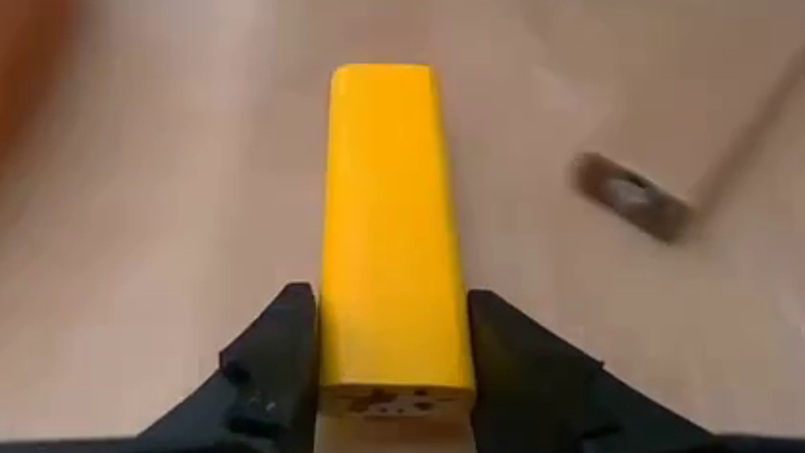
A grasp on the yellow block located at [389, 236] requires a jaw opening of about 2.2 cm.
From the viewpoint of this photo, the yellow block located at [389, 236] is 10.2 cm away.
